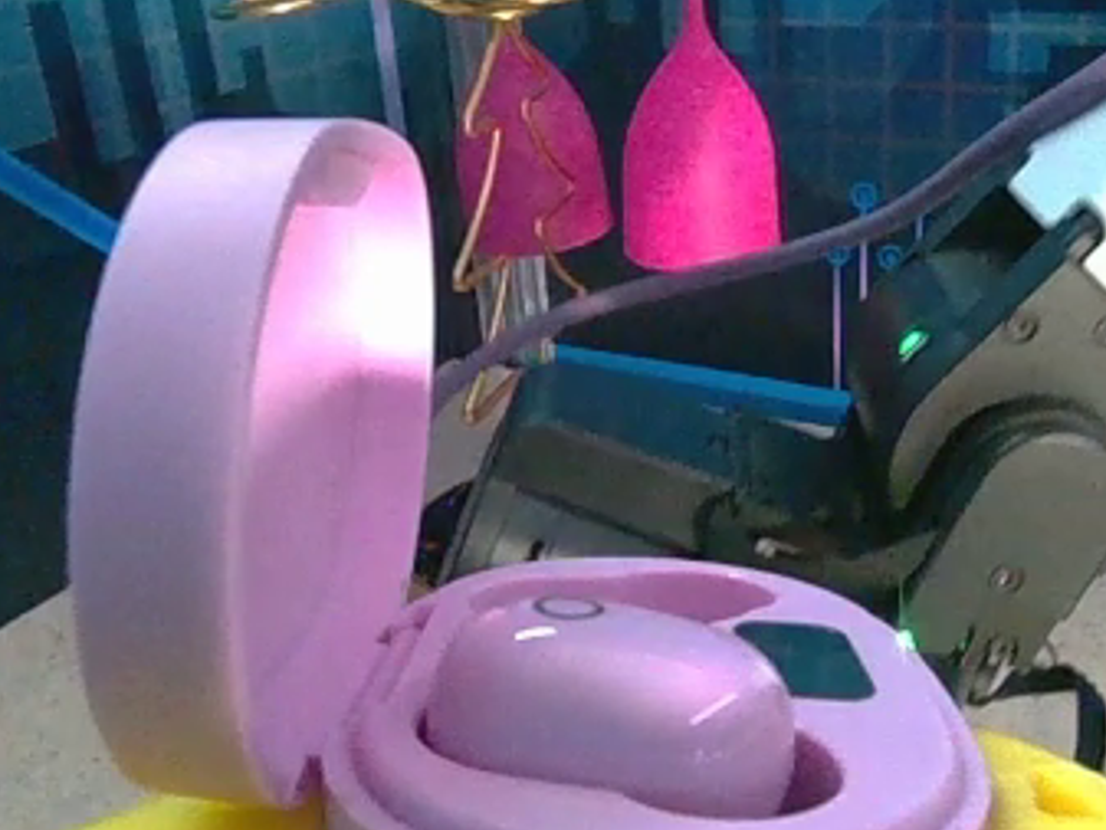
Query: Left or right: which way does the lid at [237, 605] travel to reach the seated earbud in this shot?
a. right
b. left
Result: a
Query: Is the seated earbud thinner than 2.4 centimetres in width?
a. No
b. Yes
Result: b
